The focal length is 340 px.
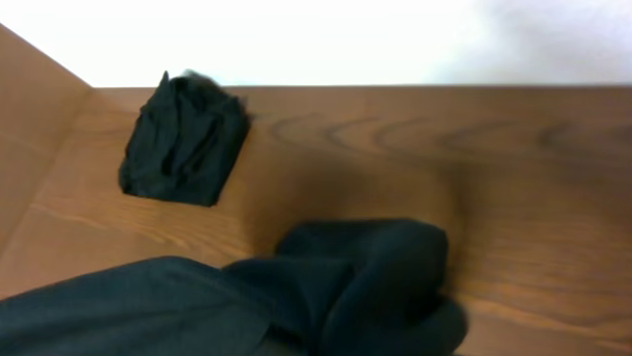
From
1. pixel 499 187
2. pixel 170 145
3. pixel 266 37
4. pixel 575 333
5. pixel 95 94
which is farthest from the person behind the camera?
pixel 95 94

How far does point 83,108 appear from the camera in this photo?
89.6cm

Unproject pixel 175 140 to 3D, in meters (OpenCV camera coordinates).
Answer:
(-0.266, -0.071, 0.639)

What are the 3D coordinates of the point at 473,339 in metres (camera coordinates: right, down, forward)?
(0.196, 0.201, 0.413)

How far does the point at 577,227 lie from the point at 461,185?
0.485 ft

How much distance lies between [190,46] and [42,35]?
1.243 feet

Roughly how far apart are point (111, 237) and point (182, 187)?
200 mm

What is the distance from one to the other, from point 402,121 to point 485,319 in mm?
315

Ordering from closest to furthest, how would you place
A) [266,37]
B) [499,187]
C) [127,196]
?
[499,187], [266,37], [127,196]

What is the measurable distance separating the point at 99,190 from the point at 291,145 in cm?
46.5

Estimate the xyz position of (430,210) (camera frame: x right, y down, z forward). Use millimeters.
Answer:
(167, 47, 492)

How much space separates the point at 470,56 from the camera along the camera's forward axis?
0.489 metres

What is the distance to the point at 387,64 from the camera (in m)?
0.551

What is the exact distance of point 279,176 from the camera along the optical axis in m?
0.602

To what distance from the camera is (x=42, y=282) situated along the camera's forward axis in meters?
0.697

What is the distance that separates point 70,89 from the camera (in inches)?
34.09

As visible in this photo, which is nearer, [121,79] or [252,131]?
[252,131]

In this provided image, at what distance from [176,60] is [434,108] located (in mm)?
519

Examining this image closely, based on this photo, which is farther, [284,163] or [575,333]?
[284,163]

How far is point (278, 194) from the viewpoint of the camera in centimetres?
58.8

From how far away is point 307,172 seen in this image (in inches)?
23.09

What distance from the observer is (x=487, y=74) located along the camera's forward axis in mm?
514

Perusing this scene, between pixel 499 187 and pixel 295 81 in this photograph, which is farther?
pixel 295 81
